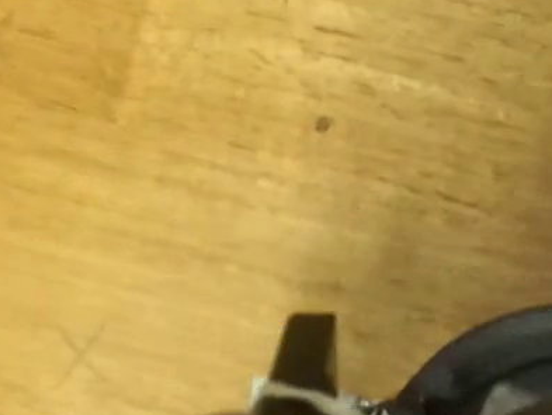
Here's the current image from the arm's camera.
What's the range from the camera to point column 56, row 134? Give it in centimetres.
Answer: Approx. 27.7 cm
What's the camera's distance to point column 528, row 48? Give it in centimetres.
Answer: Approx. 25.4 cm
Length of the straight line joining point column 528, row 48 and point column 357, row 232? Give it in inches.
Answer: Approx. 2.5 in
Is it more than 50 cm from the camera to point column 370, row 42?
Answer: Nope
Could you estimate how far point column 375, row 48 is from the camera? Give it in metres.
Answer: Approx. 0.262 m
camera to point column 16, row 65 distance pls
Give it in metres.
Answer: Approx. 0.281 m
